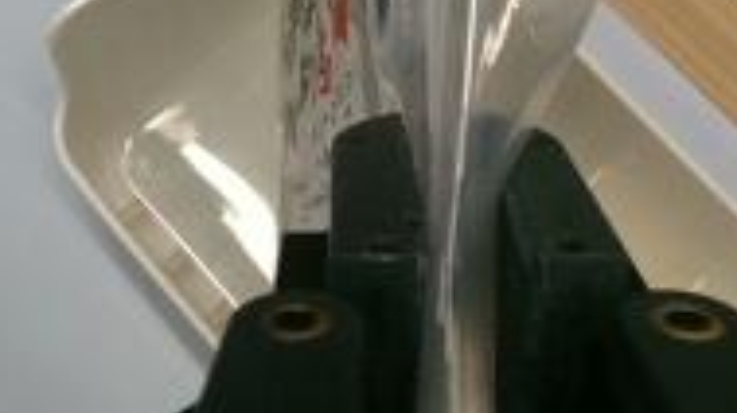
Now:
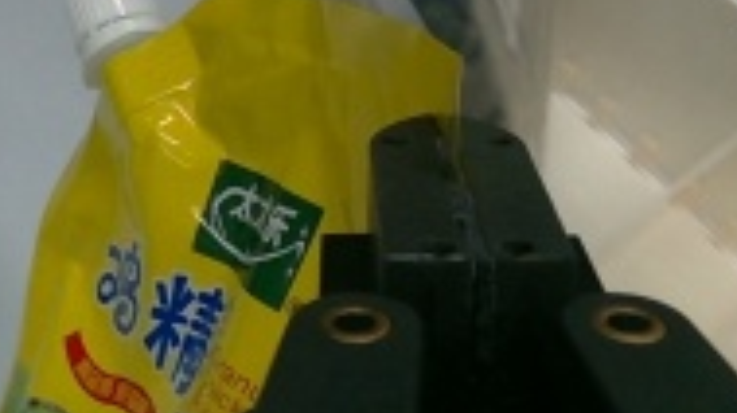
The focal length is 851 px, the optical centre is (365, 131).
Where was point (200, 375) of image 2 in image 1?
out of view
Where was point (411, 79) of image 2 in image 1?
moved
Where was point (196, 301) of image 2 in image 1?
out of view
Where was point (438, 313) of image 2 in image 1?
on the gripper
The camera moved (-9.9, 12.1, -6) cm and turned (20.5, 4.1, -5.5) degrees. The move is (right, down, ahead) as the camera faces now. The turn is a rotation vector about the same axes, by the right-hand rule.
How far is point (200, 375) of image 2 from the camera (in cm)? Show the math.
In image 1: out of view, so can't triangulate
Depth by eye ~ 15.5 cm
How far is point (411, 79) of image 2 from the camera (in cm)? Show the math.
In image 1: it moved, so can't triangulate
Depth by eye ~ 13.5 cm
